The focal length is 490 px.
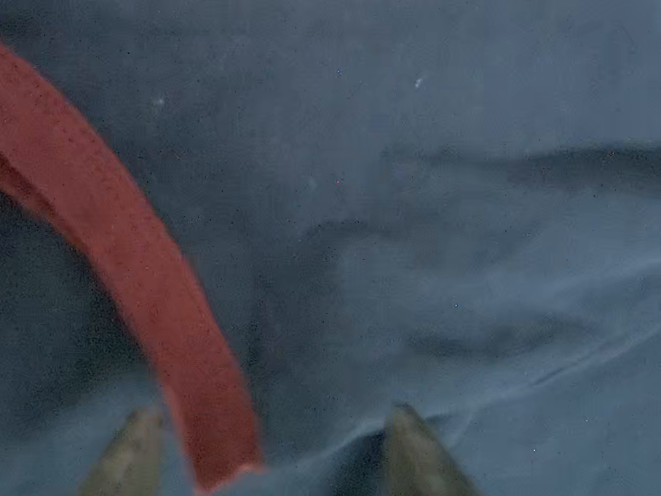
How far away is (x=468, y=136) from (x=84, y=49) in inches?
4.68

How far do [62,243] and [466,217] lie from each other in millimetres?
121

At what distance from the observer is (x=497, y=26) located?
165 millimetres

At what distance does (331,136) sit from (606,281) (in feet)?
0.369

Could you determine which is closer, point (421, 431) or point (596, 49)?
point (421, 431)

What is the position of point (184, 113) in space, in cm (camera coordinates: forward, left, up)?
(12.9, 4.1, 3.6)

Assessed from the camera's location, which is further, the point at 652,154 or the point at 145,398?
the point at 652,154

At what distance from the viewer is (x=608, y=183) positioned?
18.6 centimetres

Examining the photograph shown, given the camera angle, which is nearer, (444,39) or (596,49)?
(444,39)

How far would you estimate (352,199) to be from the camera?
0.487 ft

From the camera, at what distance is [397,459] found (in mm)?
98

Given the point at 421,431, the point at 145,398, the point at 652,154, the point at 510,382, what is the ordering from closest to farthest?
1. the point at 421,431
2. the point at 145,398
3. the point at 510,382
4. the point at 652,154

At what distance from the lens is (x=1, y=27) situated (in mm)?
106

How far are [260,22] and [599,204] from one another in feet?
0.422

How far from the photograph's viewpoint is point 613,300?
0.194 m

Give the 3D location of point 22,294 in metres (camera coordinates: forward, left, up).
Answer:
(0.120, 0.081, -0.012)

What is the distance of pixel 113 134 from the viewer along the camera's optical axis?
123 millimetres

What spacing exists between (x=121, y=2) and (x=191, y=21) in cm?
1.9

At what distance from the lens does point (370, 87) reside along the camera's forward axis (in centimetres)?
14.6

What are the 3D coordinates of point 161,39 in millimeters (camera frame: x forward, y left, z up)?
(124, 47, 54)

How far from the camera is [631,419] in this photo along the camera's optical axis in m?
0.208

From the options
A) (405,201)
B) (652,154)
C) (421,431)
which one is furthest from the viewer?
(652,154)

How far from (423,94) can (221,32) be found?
0.065 m
